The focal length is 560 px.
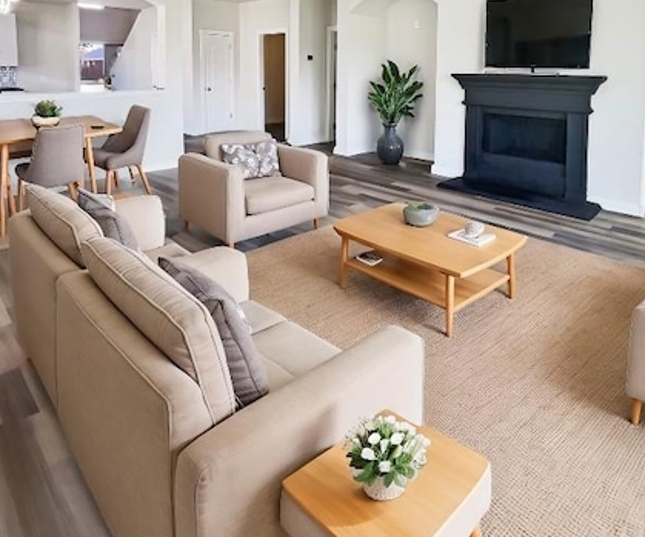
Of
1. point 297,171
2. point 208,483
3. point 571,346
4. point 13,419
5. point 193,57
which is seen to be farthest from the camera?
point 193,57

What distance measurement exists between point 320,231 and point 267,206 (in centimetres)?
66

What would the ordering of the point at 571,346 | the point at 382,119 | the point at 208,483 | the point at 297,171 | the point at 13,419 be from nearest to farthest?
the point at 208,483
the point at 13,419
the point at 571,346
the point at 297,171
the point at 382,119

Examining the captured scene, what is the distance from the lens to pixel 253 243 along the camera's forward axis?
15.6 feet

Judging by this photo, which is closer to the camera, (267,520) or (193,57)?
(267,520)

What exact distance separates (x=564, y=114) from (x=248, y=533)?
562 cm

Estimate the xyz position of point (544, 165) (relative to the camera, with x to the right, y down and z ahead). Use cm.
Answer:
(243, -114, 604)

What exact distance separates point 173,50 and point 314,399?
6.75 meters

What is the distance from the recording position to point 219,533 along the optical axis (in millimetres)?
1277

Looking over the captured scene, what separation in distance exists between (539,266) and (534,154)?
8.28 ft

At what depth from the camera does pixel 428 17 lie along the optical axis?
7.99m

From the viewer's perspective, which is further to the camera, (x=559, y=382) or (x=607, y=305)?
(x=607, y=305)

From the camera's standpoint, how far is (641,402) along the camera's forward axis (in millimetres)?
2356

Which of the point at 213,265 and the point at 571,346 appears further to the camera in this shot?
the point at 571,346

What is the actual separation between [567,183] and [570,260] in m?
1.93

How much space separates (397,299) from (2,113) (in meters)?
4.89

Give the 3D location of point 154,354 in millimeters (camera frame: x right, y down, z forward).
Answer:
(-408, 207, 1413)

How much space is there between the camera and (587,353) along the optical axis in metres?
2.98

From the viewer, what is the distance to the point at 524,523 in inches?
74.2

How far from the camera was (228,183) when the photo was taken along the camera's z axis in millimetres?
4159

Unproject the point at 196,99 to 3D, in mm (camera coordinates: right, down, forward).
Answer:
(-2477, -3346, 10999)

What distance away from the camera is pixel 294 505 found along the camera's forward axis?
52.2 inches

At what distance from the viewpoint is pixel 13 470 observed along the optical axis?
219 centimetres
